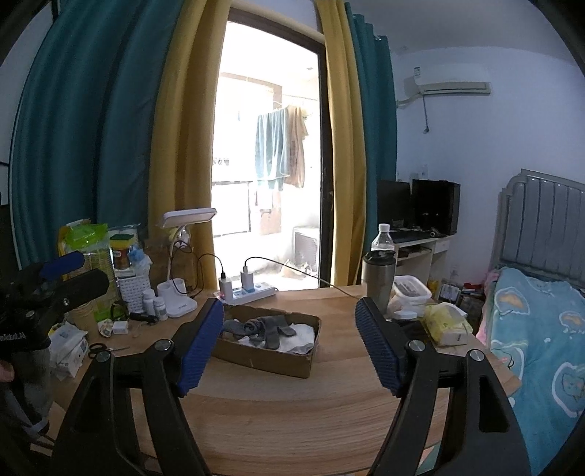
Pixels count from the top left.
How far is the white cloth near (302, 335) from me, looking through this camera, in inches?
15.5
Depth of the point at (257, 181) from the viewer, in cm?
194.9
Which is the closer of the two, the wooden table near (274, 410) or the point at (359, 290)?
wooden table near (274, 410)
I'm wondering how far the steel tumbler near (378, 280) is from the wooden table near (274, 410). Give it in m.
0.379
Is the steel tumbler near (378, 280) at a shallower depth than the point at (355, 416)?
nope
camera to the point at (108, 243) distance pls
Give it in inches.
18.0
